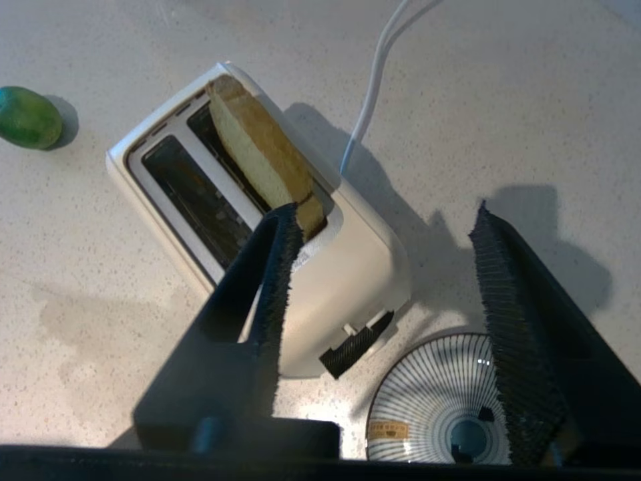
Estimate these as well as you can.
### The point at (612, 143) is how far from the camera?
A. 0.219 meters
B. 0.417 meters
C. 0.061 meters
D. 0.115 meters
B. 0.417 meters

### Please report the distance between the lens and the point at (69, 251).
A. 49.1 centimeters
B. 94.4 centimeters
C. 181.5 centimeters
A. 49.1 centimeters

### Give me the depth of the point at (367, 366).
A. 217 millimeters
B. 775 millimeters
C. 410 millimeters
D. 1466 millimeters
C. 410 millimeters

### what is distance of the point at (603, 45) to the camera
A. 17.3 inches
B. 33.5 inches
A. 17.3 inches

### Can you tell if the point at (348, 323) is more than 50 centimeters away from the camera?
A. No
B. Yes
A. No

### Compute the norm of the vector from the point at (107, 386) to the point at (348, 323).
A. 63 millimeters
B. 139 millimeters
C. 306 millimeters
C. 306 millimeters

